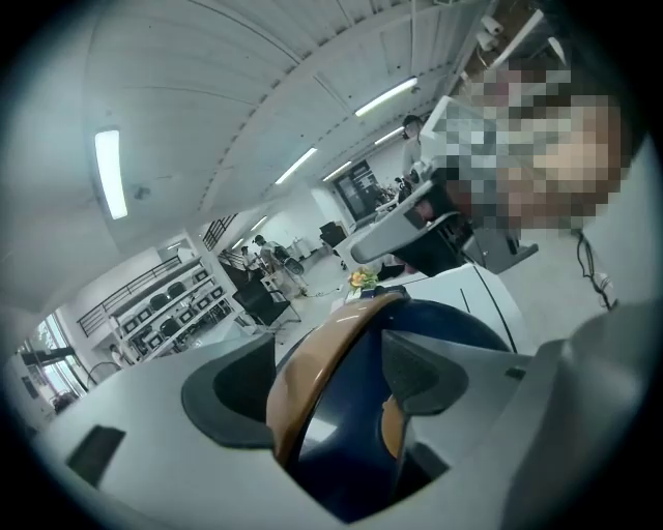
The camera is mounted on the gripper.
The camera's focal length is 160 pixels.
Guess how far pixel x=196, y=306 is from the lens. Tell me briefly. About 209 cm from the camera.
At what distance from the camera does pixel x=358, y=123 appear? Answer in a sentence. I'd say 312 cm.
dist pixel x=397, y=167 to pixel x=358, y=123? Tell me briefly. Just about 235 cm.
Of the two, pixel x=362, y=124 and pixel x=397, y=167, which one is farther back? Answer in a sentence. Pixel x=397, y=167 is deeper.
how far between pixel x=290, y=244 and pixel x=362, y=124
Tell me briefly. Looks like 443 cm.
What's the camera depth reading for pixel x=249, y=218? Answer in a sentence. Its depth is about 486 cm.
